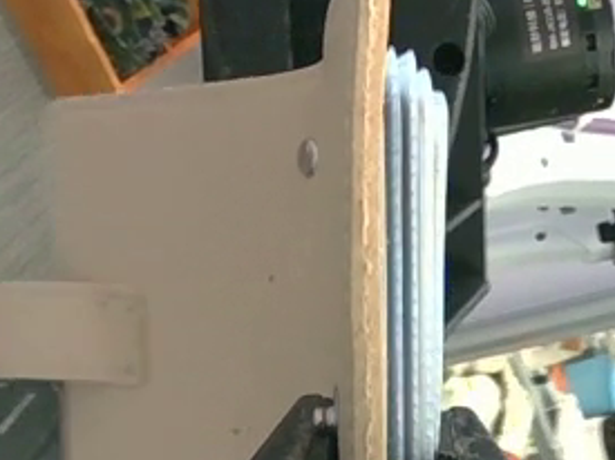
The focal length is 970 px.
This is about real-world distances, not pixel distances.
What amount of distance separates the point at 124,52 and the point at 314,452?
0.600m

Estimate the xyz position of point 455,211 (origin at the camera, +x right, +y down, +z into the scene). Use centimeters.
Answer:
(3.7, -0.5, 24.0)

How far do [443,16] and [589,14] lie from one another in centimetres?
10.8

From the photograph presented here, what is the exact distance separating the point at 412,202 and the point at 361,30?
2.1cm

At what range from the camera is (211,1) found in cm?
23.2

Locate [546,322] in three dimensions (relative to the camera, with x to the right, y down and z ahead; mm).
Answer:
(240, 93, 944)

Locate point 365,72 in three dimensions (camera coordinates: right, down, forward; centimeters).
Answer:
(0.7, -1.8, 11.2)

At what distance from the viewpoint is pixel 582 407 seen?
1.586 meters

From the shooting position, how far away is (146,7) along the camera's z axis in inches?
26.97

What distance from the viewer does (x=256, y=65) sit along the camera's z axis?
230mm

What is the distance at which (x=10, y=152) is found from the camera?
0.638m

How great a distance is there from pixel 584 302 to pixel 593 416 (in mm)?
729

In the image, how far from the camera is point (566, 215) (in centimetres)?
54.6

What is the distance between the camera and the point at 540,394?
5.154ft

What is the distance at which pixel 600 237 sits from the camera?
0.555 meters

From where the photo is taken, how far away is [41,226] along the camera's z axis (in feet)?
2.111
